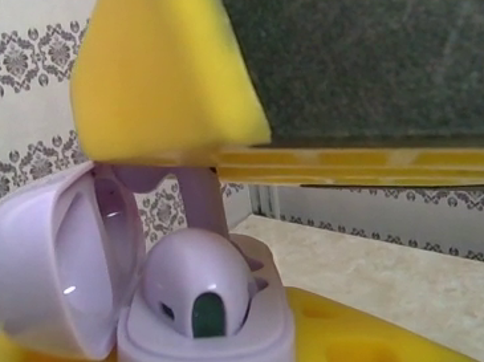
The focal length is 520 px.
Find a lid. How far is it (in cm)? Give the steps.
Pixel: (59, 249)
Opposite edges: (28, 346), (86, 163)
Size in the image = √((86 − 28)² + (346 − 163)²) = 192 px
Real size ≈ 2.3 cm
Distance from the camera = focal length × real size ÷ size in the image = 520 × 2.3 ÷ 192 = 6.2 cm
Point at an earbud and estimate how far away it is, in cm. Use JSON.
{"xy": [196, 276], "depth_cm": 6.1}
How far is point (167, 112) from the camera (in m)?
0.06
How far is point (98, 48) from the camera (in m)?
0.07
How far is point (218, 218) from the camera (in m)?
0.08
